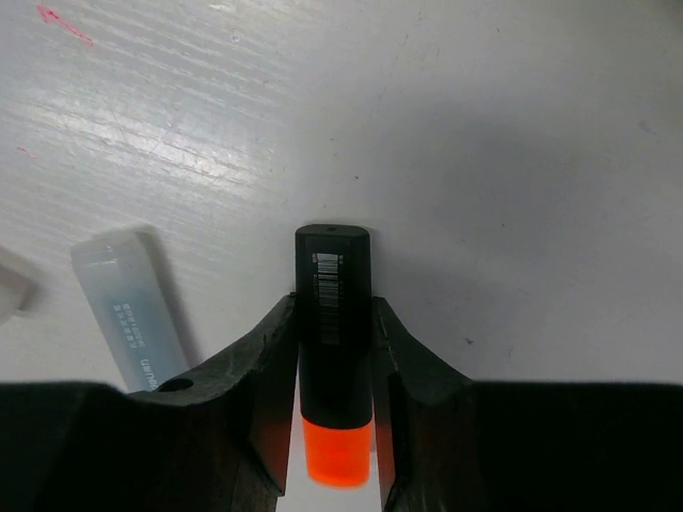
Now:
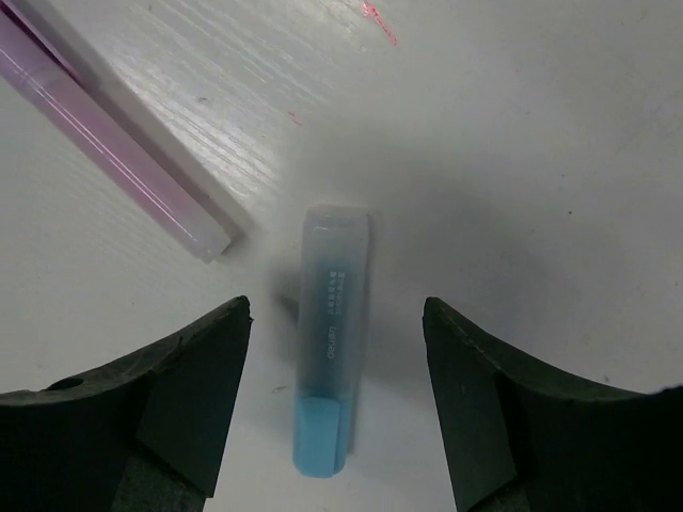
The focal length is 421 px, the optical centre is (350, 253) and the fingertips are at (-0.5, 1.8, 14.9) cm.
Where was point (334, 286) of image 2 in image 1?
[125, 319]
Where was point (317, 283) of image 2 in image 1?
[112, 320]
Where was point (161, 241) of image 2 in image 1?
out of view
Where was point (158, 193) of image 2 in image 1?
out of view
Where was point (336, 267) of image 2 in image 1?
[120, 299]
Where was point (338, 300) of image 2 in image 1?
[136, 332]
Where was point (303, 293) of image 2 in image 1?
[106, 332]
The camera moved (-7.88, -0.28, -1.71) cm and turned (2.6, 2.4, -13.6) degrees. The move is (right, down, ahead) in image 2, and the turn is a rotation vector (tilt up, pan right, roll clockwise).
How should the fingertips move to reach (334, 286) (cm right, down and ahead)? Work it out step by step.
Match in image 1: (125, 319)
Lens distortion: small
Without the rotation = (125, 319) rotated by (-2.6, -2.4, 13.6) degrees = (89, 282)
Parallax in x = 89 - 334 = -245 px
Pixels from centre = 89 - 350 = -261 px
Depth = (focal length × move right - pixels from centre × move ahead) / parallax = (421 × (-7.88) - (-261) × (-1.71)) / (-245) = (-3317.48 - 446.31) / (-245) = -3763.79 / (-245) = 15.4 cm
Right of the camera = (x - centre x) × depth / focal length = (334 - 350) × 15.4 / 421 = -0.6 cm
Down from the camera = (y - centre y) × depth / focal length = (286 - 253) × 15.4 / 421 = 1.2 cm
Offset = (right, down, depth) - fingertips = (-0.6, 1.2, 15.4) - (-0.5, 1.8, 14.9) = (-0.1, -0.6, 0.5) cm
Between the fingers? maybe
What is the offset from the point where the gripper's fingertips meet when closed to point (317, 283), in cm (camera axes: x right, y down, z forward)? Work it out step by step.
Match in image 1: (112, 320)
Lens distortion: small
Without the rotation = (112, 320) rotated by (-2.6, -2.4, 13.6) degrees = (75, 280)
Parallax in x = 75 - 317 = -242 px
Pixels from centre = 75 - 350 = -275 px
Depth = (focal length × move right - pixels from centre × move ahead) / parallax = (421 × (-7.88) - (-275) × (-1.71)) / (-242) = (-3317.48 - 470.25) / (-242) = -3787.73 / (-242) = 15.7 cm
Right of the camera = (x - centre x) × depth / focal length = (317 - 350) × 15.7 / 421 = -1.2 cm
Down from the camera = (y - centre y) × depth / focal length = (283 - 253) × 15.7 / 421 = 1.1 cm
Offset = (right, down, depth) - fingertips = (-1.2, 1.1, 15.7) - (-0.5, 1.8, 14.9) = (-0.7, -0.7, 0.8) cm
Between the fingers? maybe
